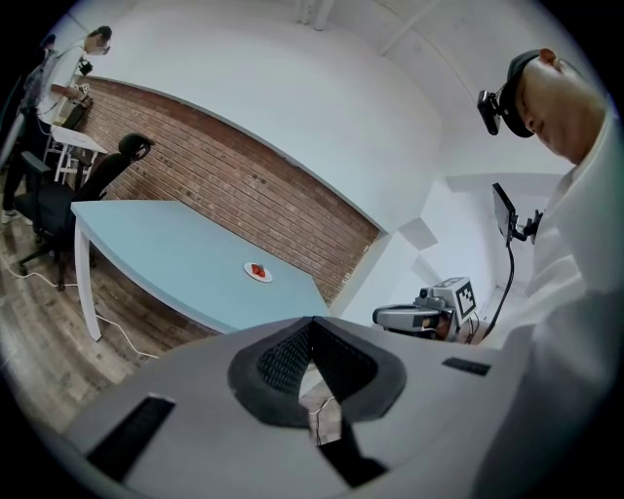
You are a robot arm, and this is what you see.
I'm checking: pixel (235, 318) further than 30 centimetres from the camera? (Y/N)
Y

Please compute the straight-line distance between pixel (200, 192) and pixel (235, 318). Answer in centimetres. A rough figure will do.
101 centimetres

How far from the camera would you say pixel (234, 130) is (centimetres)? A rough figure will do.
85 centimetres

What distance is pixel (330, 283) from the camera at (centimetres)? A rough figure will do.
133 centimetres

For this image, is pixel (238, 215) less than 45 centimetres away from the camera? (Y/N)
N

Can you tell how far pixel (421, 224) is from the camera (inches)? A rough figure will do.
40 inches

